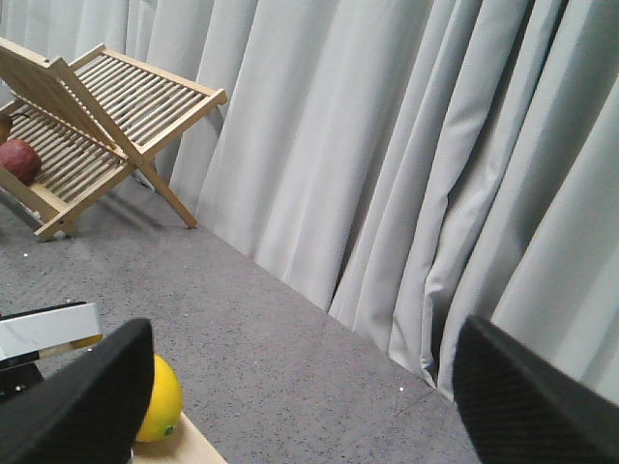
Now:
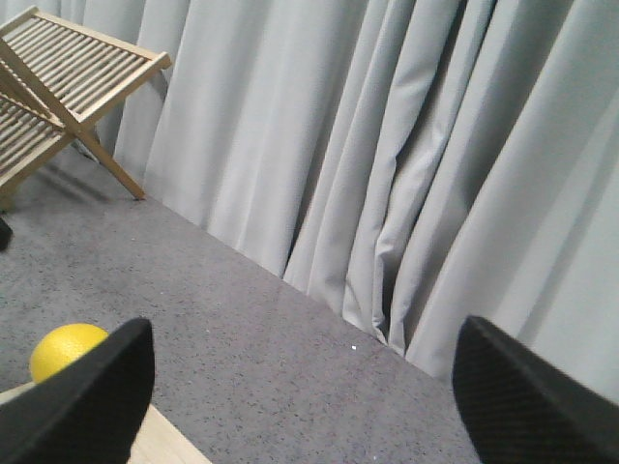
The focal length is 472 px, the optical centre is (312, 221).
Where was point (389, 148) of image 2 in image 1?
[440, 185]
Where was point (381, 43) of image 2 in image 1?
[434, 82]
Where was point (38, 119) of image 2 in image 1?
[103, 150]
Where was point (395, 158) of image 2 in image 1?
[446, 195]
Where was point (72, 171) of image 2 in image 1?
[130, 199]
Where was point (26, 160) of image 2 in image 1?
[91, 189]
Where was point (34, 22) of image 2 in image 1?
[102, 59]
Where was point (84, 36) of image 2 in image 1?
[147, 72]
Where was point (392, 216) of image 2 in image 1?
[442, 254]
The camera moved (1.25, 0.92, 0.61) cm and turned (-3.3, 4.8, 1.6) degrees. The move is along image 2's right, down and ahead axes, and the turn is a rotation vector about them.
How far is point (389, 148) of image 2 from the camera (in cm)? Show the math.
Match in image 1: (440, 185)
Lens distortion: small
Corrected for the turn = (440, 185) rotated by (3.3, -4.8, -1.6) degrees = (398, 155)
Shift in x = 398 − 389 = 9 px, too small to triangulate
Estimated depth ≈ 61.1 cm
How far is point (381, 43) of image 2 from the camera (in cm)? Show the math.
Match in image 1: (434, 82)
Lens distortion: small
Corrected for the turn = (434, 82) rotated by (3.3, -4.8, -1.6) degrees = (390, 52)
Shift in x = 390 − 381 = 9 px, too small to triangulate
Estimated depth ≈ 60.3 cm
